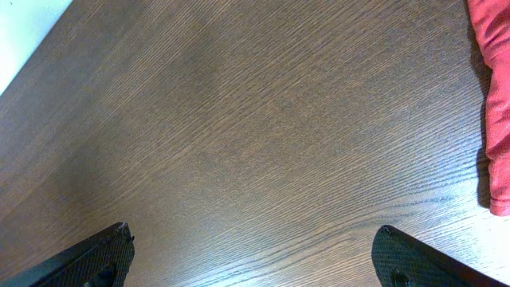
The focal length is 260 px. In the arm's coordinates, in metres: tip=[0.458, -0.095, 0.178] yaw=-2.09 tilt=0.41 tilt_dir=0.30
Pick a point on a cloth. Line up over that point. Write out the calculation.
Cloth: at (496, 27)
Where the gripper would land: (307, 150)
Offset right in the picture ≈ 0.141 m
Offset up in the picture ≈ 0.107 m
Picture right, in the arm's axes = (cos(yaw), sin(yaw)) = (cos(-2.09), sin(-2.09)) = (-0.496, -0.868)
Picture up, in the arm's axes = (-sin(yaw), cos(yaw)) = (0.868, -0.496)
Move = offset right × picture right + offset up × picture up = 0.141 × (-0.496, -0.868) + 0.107 × (0.868, -0.496) = (0.023, -0.175) m
New position = tip + move = (0.458, -0.095) + (0.023, -0.175) = (0.481, -0.270) m
Length of the move = √(0.023² + (-0.175)²) = 0.177 m
Lined up to begin with (within 0.02 m)? 0.177 ≥ 0.02, so no
